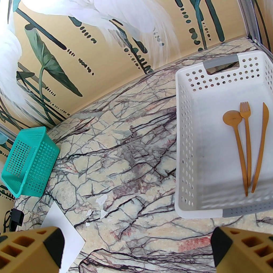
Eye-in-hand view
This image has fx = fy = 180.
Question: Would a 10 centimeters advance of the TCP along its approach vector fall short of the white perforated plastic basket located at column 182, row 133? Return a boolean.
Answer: true

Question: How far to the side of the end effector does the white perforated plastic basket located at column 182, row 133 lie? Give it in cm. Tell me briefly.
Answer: I'd say 6.9 centimeters to the right.

